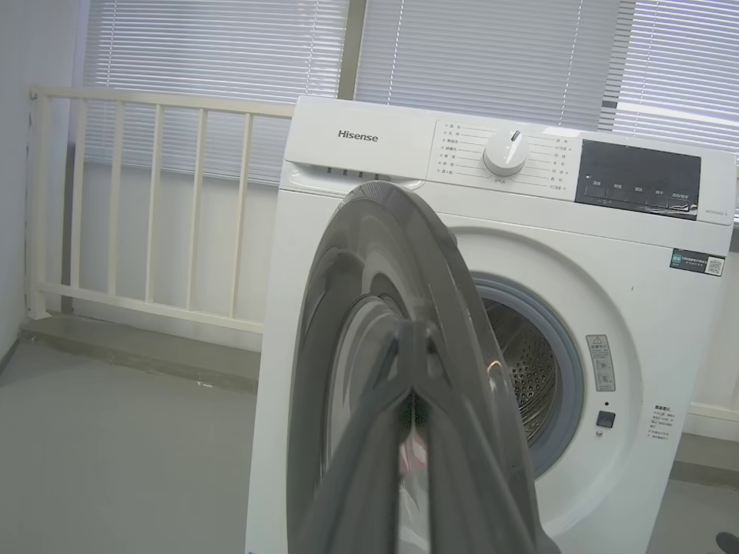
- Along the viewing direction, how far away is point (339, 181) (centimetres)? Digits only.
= 52.0
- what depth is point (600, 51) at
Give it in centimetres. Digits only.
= 119.0
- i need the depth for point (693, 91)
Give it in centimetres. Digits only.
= 111.9
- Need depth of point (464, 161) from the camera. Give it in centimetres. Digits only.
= 48.0
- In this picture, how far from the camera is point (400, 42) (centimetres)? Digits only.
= 136.5
